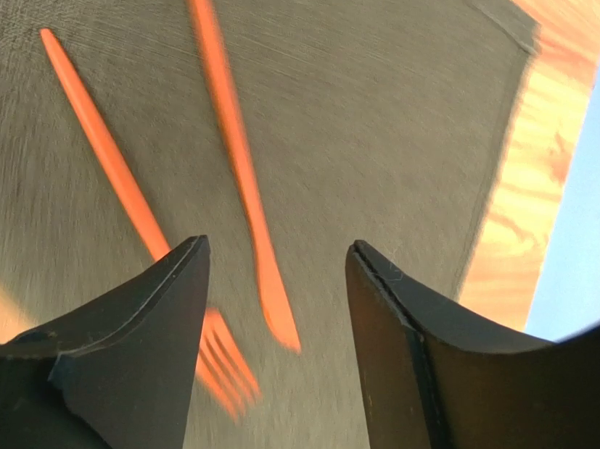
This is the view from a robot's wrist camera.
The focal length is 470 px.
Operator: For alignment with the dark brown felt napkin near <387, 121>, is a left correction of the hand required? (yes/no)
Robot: no
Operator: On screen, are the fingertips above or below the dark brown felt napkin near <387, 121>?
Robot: below
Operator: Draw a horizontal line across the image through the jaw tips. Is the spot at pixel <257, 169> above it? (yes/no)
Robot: yes
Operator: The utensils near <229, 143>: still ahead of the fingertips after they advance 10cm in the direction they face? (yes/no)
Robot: no
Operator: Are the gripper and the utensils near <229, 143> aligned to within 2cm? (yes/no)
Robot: no
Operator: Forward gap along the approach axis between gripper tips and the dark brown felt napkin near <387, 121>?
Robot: 11.9cm
